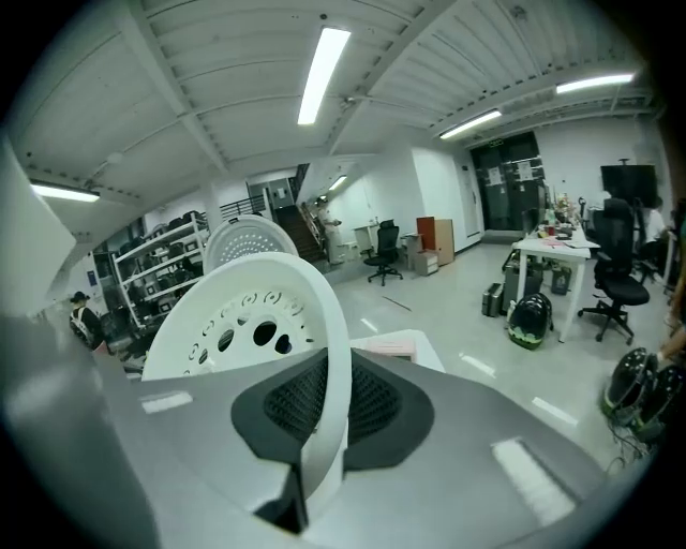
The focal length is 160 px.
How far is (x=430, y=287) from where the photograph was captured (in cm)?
230.3

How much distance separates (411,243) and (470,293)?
147.4 centimetres

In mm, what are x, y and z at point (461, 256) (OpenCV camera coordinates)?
(2766, -317, 3173)

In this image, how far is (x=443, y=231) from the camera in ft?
9.23

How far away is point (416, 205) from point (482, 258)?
1798 mm

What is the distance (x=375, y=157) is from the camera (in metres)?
3.46

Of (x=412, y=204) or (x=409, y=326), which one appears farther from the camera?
(x=412, y=204)

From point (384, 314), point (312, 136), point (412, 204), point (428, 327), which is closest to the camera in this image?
point (428, 327)

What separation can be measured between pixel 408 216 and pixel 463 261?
1507mm

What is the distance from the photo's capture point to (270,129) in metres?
1.90

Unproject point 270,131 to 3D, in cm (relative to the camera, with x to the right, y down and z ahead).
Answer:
(-107.4, -217.8, 195.5)

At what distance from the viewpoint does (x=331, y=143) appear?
2.64 metres

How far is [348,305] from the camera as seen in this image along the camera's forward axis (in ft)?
8.11

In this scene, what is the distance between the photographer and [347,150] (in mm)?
3101

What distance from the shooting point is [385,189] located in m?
3.60

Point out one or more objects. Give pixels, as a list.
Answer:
- tray (248, 321)

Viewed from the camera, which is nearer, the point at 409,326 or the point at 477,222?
the point at 409,326

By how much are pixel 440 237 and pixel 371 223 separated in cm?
215.8
